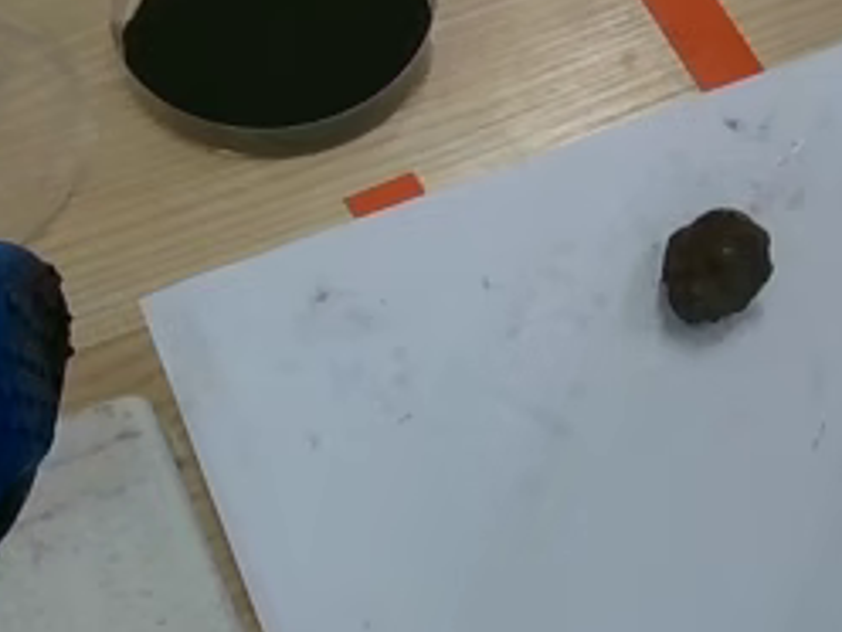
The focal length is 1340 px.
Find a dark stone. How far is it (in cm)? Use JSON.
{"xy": [718, 266], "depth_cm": 32.0}
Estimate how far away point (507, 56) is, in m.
0.370
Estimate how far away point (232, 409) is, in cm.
31.6
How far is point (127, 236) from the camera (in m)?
0.339
